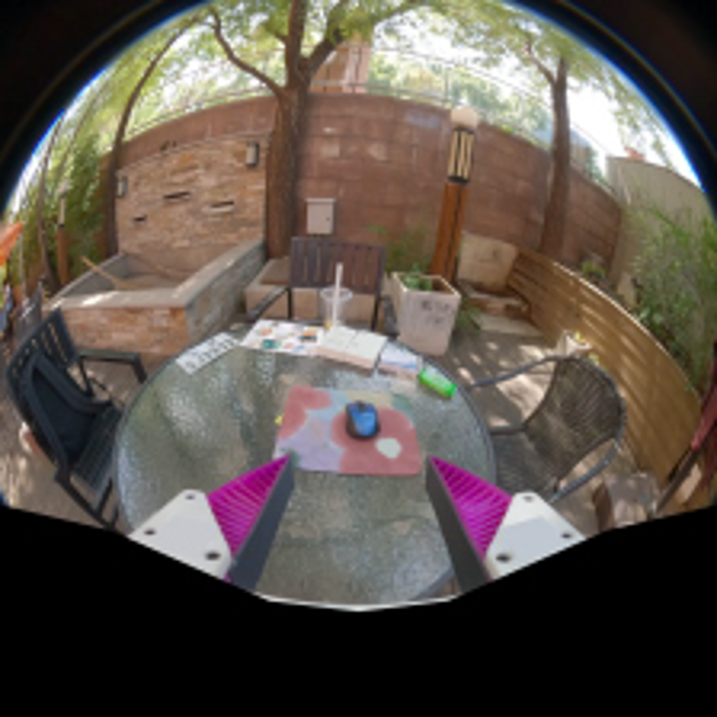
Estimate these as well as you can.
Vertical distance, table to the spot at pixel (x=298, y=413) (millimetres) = 0
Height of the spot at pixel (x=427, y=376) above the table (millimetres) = 19
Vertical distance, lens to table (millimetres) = 397
